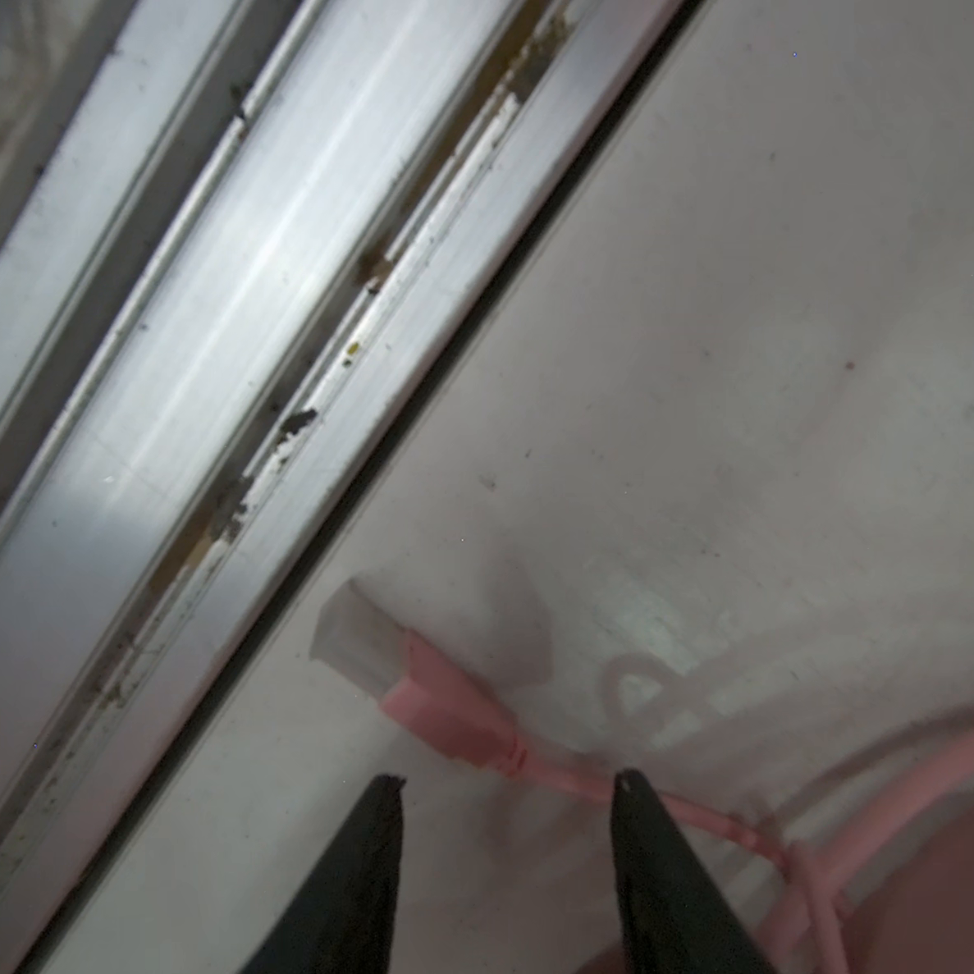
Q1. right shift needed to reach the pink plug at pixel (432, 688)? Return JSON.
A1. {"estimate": false}

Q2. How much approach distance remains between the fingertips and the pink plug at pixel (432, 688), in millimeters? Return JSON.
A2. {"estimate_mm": 11}

